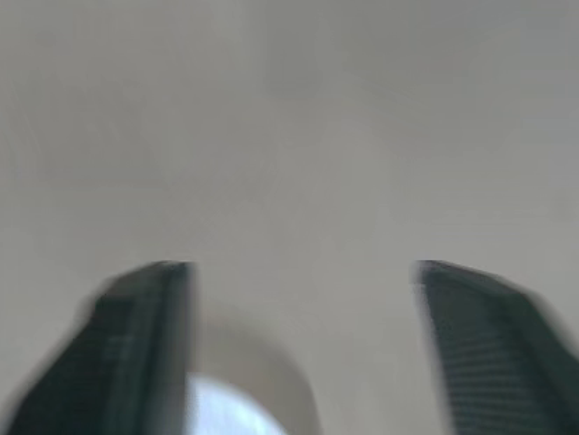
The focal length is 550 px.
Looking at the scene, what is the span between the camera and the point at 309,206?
0.439 feet

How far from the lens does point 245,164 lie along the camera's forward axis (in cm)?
13.3

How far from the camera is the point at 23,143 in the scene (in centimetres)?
12.8

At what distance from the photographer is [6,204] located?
0.412 feet

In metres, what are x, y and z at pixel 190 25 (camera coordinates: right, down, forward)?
(-0.024, -0.047, 0.134)

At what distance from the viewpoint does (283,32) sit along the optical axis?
13.7cm

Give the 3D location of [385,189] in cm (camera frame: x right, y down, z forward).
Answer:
(2.3, -0.7, 13.5)

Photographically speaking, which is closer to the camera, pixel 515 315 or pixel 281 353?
pixel 515 315

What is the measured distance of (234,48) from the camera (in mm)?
135

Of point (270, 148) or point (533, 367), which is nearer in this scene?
point (533, 367)

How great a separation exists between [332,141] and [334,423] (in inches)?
2.64

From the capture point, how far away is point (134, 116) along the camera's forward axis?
131 mm

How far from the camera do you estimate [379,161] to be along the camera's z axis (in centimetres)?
13.6

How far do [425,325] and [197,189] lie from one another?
6.2 cm

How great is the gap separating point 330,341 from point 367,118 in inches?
2.17

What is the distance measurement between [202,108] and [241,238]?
0.033 metres

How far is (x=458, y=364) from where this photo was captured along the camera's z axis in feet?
0.283

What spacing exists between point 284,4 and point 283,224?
5.5 cm

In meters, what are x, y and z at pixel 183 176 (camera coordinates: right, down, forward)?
(-0.026, -0.010, 0.131)

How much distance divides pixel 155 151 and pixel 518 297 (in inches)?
3.44

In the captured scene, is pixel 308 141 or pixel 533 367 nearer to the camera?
pixel 533 367
